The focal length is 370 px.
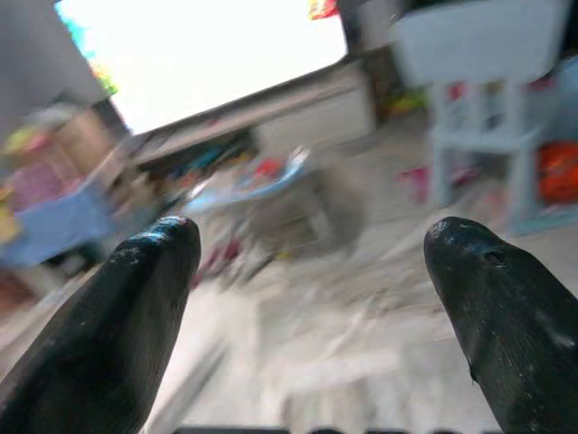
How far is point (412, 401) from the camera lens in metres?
0.819

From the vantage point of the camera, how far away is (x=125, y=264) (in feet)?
0.231

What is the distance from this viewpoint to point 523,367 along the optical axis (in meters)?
0.064

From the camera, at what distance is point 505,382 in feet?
0.225

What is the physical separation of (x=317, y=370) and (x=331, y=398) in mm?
81

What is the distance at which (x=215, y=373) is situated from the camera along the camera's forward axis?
40.54 inches

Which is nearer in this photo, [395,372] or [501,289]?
[501,289]

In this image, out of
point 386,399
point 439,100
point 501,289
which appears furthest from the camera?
point 439,100

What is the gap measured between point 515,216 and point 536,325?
119.2cm

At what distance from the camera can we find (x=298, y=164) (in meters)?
1.122

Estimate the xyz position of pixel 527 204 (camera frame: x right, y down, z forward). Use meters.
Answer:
(0.679, -0.036, 1.050)

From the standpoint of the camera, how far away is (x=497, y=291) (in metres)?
0.069

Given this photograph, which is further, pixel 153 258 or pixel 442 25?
pixel 442 25

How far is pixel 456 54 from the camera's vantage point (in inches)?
35.61

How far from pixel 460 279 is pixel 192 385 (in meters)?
1.088

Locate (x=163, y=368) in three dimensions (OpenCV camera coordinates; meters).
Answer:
(-0.028, 0.033, 0.080)

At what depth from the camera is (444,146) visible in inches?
43.39

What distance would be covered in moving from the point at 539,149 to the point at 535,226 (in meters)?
0.223

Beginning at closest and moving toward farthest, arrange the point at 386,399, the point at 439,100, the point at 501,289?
the point at 501,289
the point at 386,399
the point at 439,100

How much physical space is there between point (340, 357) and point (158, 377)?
3.087ft

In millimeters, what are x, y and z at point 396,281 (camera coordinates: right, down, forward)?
(307, 186, 1069)

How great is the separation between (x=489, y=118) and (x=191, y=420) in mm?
1116

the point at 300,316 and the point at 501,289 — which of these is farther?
the point at 300,316
